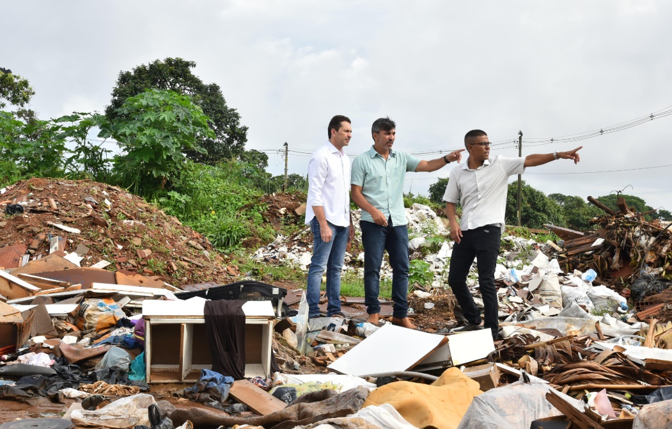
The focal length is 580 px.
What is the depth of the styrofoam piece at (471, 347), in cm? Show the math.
Edges: (449, 351), (493, 341)
Real size ≈ 32.2 cm
Apparent size = √((493 - 449)² + (351 - 341)²) = 45 px
Depth = focal length · real size / apparent size = 580 · 32.2 / 45 = 415.0 cm
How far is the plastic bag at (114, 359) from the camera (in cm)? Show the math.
Edges: (95, 366), (129, 366)
Real size ≈ 24.6 cm
Apparent size = 129 - 95 = 34 px
Depth = focal length · real size / apparent size = 580 · 24.6 / 34 = 419.6 cm
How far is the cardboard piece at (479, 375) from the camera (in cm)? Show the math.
Edges: (462, 371), (499, 371)
Real size ≈ 23.8 cm
Apparent size = 499 - 462 = 37 px
Depth = focal length · real size / apparent size = 580 · 23.8 / 37 = 373.1 cm
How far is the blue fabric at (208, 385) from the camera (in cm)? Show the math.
Edges: (185, 388), (225, 401)
Real size ≈ 27.2 cm
Apparent size = √((225 - 185)² + (401 - 388)²) = 42 px
Depth = focal length · real size / apparent size = 580 · 27.2 / 42 = 375.6 cm
